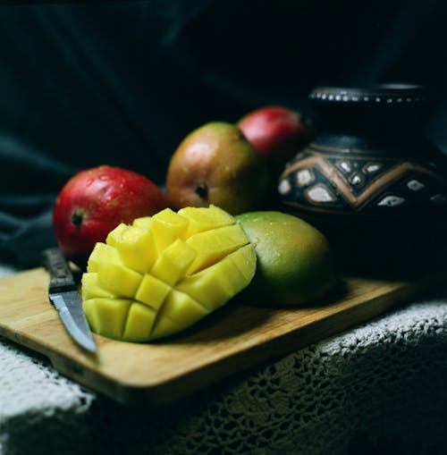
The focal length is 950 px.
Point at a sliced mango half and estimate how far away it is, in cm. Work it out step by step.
Location: (165, 272)
Opposite edges: (85, 309), (248, 238)
Span in pixels = √((248 − 85)² + (309 − 238)²) = 178 px
True span ≈ 11.5 cm
Distance from the camera = focal length × true span / span in pixels = 950 × 11.5 / 178 = 61.4 cm
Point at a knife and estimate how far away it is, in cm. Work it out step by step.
Location: (67, 299)
Opposite edges: (48, 248), (90, 351)
Span in pixels = √((90 − 48)² + (351 − 248)²) = 111 px
True span ≈ 7.7 cm
Distance from the camera = focal length × true span / span in pixels = 950 × 7.7 / 111 = 65.9 cm
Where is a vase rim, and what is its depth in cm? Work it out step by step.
Location: (371, 94)
Opposite edges: (309, 94), (426, 93)
Span in pixels = √((426 − 309)² + (94 − 93)²) = 117 px
True span ≈ 8.8 cm
Distance from the camera = focal length × true span / span in pixels = 950 × 8.8 / 117 = 71.5 cm
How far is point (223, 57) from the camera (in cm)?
94.6
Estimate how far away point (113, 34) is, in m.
0.940
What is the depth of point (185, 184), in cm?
76.4
